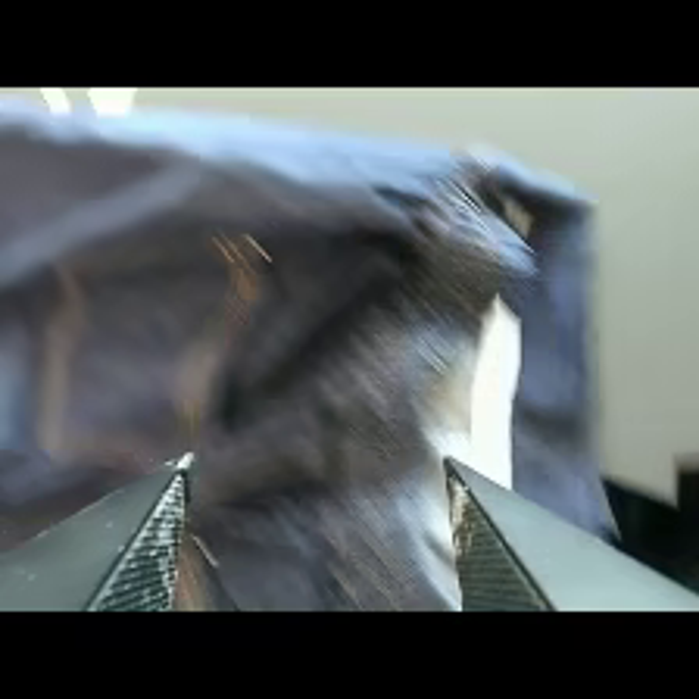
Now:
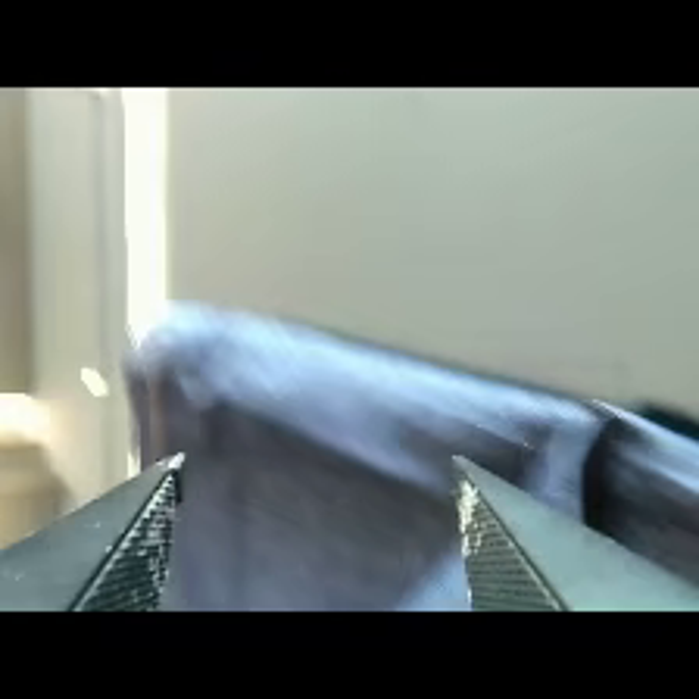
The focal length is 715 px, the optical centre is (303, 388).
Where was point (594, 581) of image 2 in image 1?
on the gripper
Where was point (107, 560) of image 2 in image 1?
on the gripper
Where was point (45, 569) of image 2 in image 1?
on the gripper
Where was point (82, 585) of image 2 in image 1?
on the gripper
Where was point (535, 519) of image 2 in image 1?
on the gripper
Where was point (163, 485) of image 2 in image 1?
on the gripper
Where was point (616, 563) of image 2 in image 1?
on the gripper
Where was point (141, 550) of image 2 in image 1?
on the gripper
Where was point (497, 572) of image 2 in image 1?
on the gripper
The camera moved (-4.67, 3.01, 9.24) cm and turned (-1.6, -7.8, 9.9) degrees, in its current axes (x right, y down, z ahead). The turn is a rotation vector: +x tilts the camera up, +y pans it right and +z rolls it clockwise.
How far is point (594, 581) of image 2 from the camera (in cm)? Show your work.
Same point in image 1: it moves with the camera, so can't triangulate
Estimated depth ~ 10.9 cm
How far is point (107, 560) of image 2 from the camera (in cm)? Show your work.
Same point in image 1: it moves with the camera, so can't triangulate
Estimated depth ~ 12.7 cm
